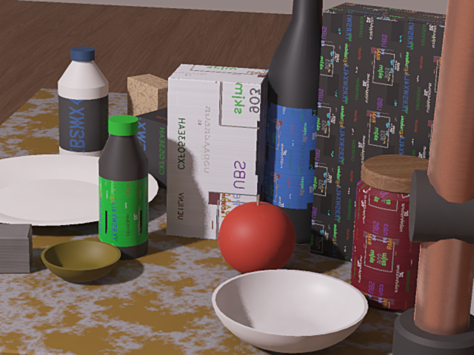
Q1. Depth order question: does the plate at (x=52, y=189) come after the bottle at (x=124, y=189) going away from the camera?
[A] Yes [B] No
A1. [A] Yes

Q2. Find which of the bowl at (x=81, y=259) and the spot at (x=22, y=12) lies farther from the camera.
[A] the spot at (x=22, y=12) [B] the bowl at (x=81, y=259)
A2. [A] the spot at (x=22, y=12)

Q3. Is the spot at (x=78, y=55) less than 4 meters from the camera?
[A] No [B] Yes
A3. [B] Yes

